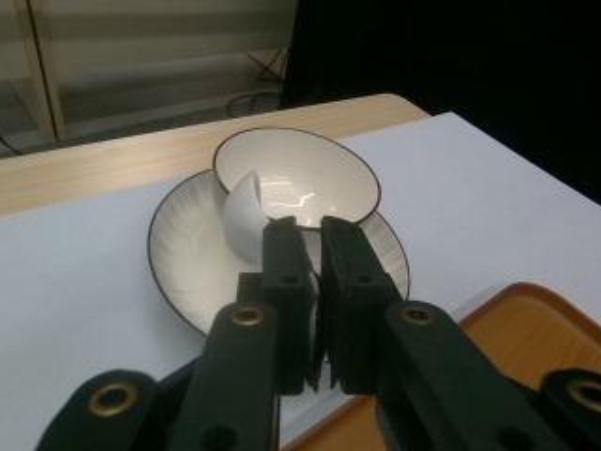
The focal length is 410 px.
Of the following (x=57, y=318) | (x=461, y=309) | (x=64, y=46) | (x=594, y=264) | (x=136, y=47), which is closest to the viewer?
(x=57, y=318)

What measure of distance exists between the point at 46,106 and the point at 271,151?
4.390ft

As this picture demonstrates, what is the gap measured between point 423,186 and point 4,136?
150.0cm

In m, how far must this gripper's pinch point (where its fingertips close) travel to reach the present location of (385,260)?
0.198

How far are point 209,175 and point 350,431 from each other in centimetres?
20.1

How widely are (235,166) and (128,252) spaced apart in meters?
0.097

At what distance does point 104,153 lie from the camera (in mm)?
385

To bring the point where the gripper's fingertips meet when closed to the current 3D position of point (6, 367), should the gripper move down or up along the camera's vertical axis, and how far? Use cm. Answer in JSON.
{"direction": "down", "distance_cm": 6.9}

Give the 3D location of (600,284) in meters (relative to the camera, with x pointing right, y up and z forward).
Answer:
(0.263, -0.052, 0.376)

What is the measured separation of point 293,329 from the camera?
7.8 cm

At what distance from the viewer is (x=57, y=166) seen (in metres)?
0.357

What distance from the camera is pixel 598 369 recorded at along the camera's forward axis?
30.2 centimetres

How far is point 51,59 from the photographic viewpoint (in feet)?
3.982

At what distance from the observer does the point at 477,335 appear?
11.68 inches

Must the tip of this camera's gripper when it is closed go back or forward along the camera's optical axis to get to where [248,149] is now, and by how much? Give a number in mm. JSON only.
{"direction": "forward", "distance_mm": 179}

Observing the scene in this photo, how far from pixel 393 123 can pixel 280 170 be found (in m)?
0.311

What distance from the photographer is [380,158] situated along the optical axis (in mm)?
446

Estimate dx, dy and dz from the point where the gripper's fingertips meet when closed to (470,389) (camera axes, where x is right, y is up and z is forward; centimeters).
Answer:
(2.1, -1.4, -5.9)

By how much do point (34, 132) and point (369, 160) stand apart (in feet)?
4.684

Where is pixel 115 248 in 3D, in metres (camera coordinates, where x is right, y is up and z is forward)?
(-0.131, -0.017, 0.279)

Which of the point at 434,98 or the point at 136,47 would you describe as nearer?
the point at 434,98

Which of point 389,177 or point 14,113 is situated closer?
point 389,177

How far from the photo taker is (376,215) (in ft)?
1.061

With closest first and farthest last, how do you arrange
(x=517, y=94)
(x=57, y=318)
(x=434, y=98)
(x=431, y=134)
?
(x=57, y=318) → (x=431, y=134) → (x=517, y=94) → (x=434, y=98)

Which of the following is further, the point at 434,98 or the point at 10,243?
the point at 434,98

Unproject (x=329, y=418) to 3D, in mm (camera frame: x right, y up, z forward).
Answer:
(15, -102, 218)

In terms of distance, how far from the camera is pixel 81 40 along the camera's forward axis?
4.060ft
